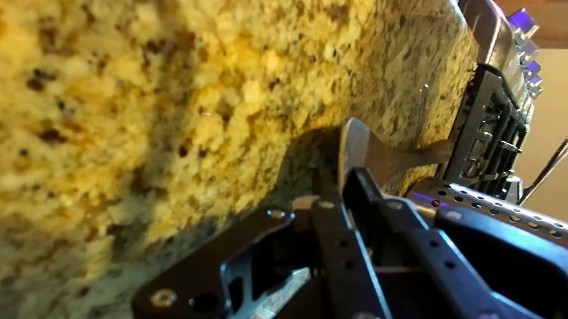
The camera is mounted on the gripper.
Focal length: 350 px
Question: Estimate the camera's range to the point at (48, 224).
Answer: 3.7 inches.

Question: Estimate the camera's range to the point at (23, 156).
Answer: 3.4 inches.

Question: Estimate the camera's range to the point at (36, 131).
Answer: 3.4 inches.

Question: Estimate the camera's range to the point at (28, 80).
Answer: 3.2 inches.

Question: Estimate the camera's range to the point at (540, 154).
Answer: 74.7 inches.

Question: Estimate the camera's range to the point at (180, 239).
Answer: 5.3 inches.

